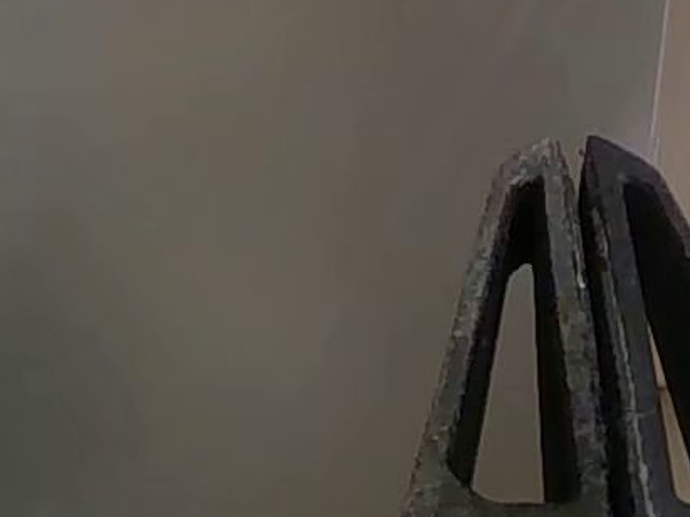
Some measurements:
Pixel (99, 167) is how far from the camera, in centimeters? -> 67.6
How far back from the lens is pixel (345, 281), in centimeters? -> 79.6
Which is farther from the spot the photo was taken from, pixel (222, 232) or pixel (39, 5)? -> pixel (222, 232)
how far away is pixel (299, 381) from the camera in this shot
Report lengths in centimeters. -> 85.1
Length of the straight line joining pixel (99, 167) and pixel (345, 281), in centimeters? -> 20.3
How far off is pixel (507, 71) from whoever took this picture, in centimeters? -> 72.2
